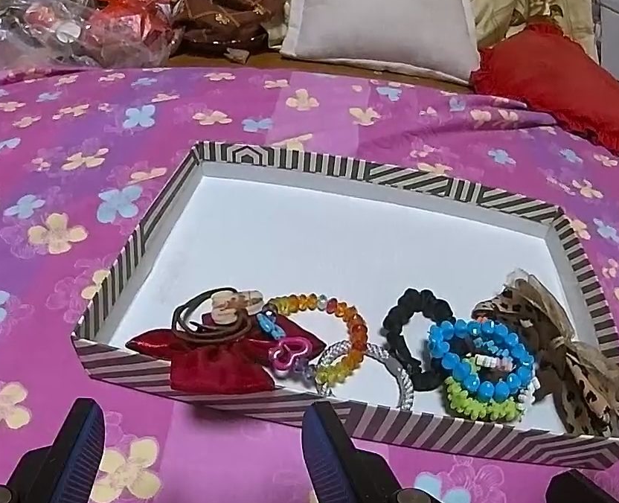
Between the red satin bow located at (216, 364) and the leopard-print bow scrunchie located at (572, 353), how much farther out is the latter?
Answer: 5.6 centimeters
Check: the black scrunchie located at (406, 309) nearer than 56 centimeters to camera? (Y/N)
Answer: Y
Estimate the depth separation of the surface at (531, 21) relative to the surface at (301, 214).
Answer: 52.9 centimeters
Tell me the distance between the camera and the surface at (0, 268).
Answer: 29.1 centimeters
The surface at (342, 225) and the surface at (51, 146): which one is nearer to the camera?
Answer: The surface at (342, 225)
